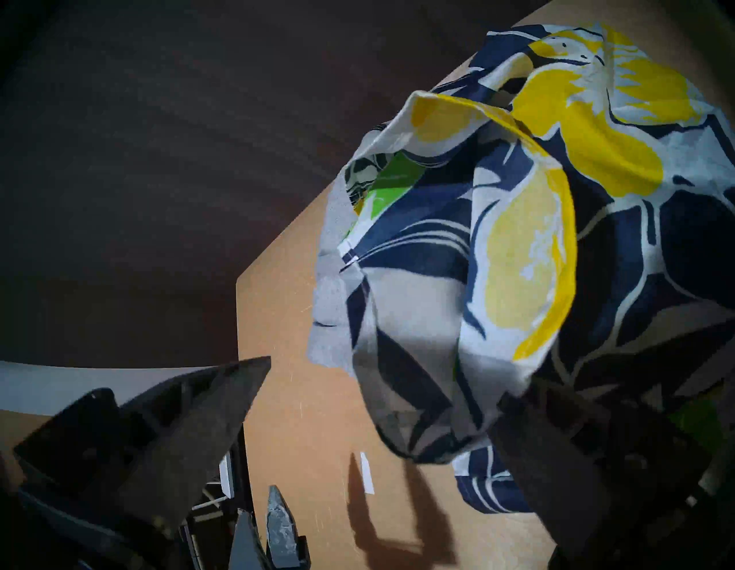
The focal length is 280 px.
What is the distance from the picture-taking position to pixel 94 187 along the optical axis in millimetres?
847

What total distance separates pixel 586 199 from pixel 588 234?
0.055ft

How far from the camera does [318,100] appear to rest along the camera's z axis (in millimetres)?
779

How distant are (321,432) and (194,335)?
185.3 centimetres

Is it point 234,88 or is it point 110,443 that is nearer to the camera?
point 110,443

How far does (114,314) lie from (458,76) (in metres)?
2.16

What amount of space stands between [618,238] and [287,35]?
817mm

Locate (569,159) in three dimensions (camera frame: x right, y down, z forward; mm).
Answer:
(102, -61, 123)

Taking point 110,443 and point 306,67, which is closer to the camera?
point 110,443

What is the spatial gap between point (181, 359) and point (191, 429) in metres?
2.06

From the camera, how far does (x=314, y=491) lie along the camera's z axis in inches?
13.65

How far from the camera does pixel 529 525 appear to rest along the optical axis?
0.529 ft

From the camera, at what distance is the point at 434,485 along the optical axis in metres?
0.22

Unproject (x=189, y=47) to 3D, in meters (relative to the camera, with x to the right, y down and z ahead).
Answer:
(-0.428, -0.579, 0.550)

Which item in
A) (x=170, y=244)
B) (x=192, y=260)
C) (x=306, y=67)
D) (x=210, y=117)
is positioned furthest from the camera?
(x=192, y=260)

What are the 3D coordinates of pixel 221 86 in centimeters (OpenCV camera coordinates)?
(-38.7, -53.8, 67.6)

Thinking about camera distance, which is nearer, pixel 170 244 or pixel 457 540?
pixel 457 540

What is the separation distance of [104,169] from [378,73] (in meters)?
0.96

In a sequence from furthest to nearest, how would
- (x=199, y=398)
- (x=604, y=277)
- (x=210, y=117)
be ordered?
(x=210, y=117) > (x=604, y=277) > (x=199, y=398)

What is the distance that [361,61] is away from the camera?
0.69 metres

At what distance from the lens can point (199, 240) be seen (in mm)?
1295

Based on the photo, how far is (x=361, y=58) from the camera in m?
0.68

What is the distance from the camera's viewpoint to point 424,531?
223mm
